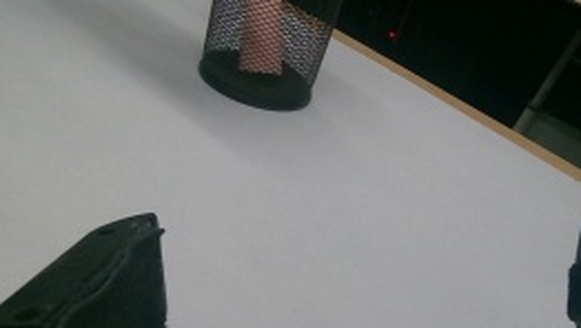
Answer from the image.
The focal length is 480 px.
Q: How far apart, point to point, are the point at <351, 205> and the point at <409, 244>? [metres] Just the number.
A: 0.039
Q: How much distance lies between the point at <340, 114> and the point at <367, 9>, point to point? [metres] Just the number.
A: 1.595
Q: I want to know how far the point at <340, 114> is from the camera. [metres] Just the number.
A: 0.360
